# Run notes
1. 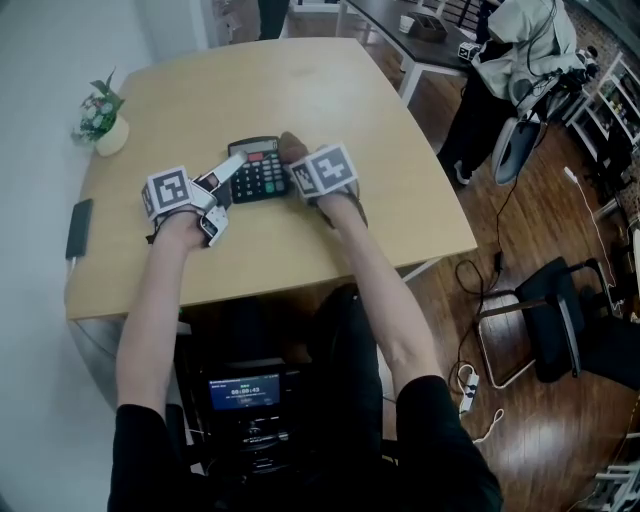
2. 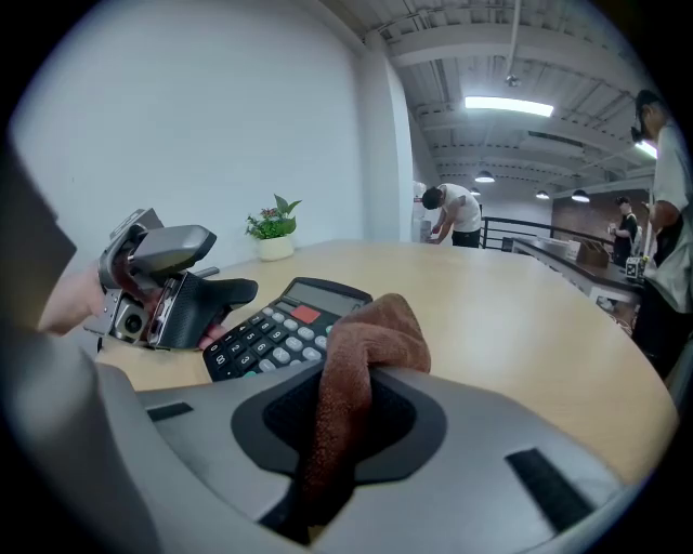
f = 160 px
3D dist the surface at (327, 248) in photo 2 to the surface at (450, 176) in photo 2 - 5965mm.
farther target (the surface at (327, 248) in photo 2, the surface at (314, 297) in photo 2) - The surface at (327, 248) in photo 2.
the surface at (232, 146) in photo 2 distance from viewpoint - 444mm.
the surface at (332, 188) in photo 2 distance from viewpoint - 941mm.
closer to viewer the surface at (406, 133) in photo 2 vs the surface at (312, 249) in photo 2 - The surface at (312, 249) in photo 2.
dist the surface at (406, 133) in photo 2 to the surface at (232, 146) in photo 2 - 1582mm.
